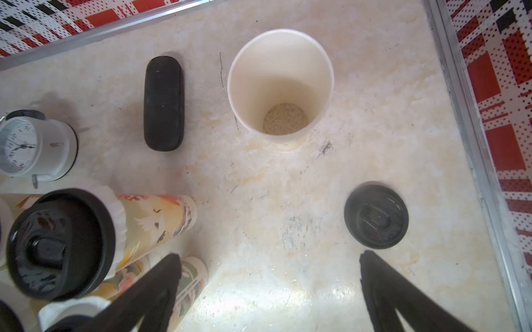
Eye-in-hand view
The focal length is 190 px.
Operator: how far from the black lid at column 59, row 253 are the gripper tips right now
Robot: About 18.0 centimeters
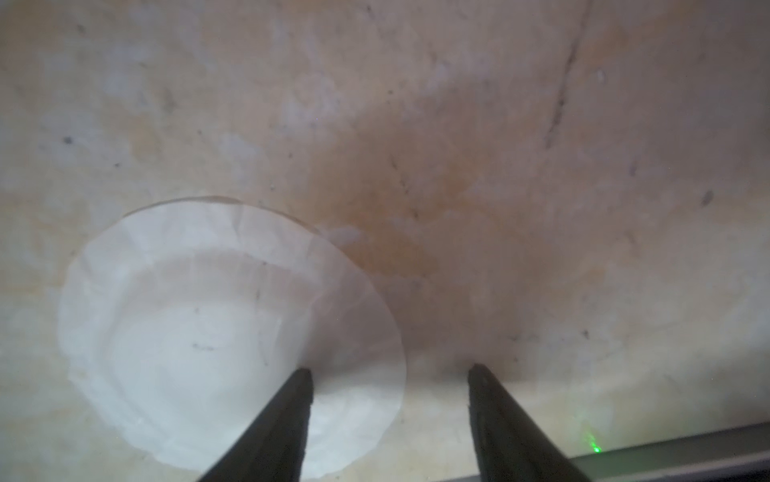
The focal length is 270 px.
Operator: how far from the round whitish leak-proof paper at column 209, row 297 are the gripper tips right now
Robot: About 6.8 centimeters
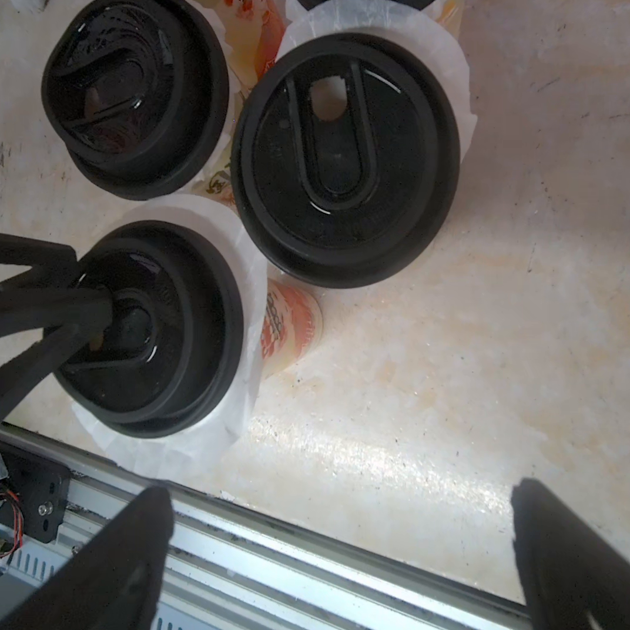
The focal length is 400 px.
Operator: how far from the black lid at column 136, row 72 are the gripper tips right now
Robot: About 19.0 centimeters
